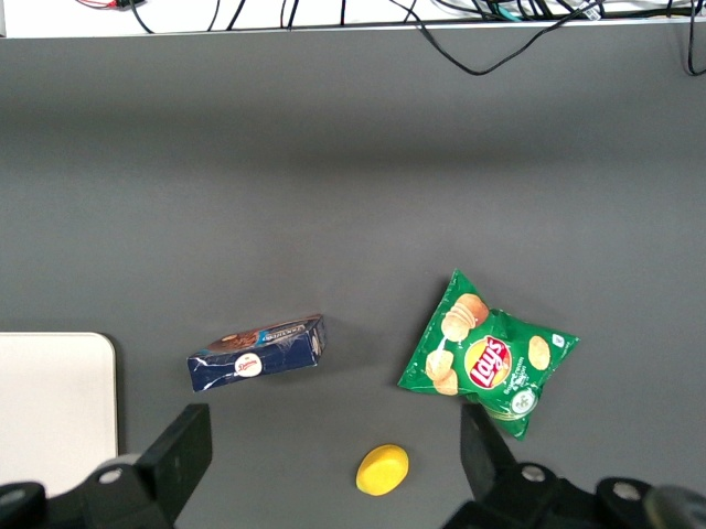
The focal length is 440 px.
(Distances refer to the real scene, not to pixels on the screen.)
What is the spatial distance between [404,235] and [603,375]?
347 mm

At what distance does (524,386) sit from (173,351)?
479 millimetres

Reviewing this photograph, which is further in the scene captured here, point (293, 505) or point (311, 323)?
point (293, 505)

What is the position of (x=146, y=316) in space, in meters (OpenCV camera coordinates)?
(-0.301, 0.078, 0.619)

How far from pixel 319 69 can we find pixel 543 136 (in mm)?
323

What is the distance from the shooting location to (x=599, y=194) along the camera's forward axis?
2.005 feet

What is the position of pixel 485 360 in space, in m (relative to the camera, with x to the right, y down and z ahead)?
(0.162, 0.129, 0.564)

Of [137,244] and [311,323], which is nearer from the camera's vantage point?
[311,323]

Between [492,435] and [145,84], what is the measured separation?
65.9 cm

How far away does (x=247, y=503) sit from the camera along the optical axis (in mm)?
638

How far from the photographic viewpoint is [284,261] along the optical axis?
61.4 cm

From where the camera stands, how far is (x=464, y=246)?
0.612 metres

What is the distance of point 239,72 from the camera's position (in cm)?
60.7

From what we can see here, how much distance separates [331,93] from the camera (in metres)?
0.608

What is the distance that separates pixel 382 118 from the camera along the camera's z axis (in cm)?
60.8

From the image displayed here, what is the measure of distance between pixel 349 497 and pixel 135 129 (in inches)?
23.76

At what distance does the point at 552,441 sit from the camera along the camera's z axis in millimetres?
631

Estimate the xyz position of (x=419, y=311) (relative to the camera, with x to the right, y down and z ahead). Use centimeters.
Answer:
(8.4, 7.1, 61.7)

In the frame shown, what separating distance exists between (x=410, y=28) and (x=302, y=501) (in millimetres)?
688

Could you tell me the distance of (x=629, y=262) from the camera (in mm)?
615
